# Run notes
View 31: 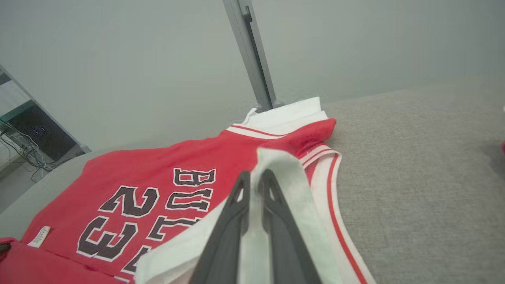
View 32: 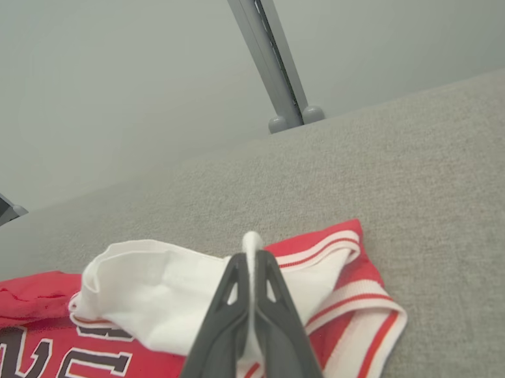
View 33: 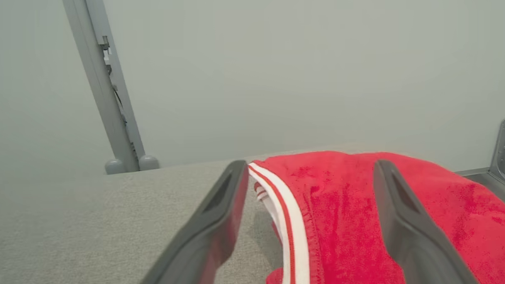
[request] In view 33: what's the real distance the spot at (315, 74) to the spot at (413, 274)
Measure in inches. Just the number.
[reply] 26.2
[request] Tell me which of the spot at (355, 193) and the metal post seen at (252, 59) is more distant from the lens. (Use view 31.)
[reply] metal post seen at (252, 59)
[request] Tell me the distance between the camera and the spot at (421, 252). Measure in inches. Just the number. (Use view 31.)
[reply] 4.6
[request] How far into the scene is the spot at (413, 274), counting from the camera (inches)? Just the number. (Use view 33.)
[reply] 2.7
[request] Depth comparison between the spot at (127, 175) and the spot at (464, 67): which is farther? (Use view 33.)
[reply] spot at (464, 67)
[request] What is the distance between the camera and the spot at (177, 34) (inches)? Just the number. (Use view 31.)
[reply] 22.2
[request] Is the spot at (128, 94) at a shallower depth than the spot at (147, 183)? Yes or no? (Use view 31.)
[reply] No
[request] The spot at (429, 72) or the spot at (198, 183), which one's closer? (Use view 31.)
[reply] spot at (198, 183)
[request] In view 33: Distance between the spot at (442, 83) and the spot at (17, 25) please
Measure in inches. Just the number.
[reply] 36.2
